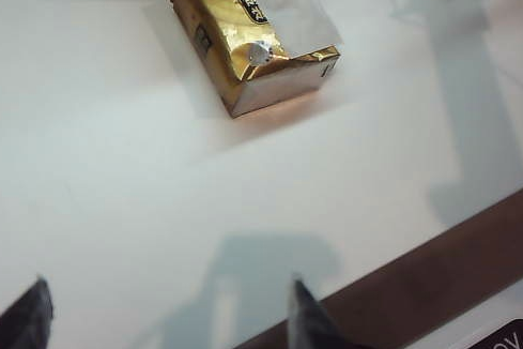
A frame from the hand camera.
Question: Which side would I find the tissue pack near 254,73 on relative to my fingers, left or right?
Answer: For the tissue pack near 254,73, it's right.

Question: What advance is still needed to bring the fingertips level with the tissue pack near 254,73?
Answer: Close to 29.6 centimetres.

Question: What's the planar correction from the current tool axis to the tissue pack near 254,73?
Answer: Shift 3.7 centimetres to the right and 9.1 centimetres down.

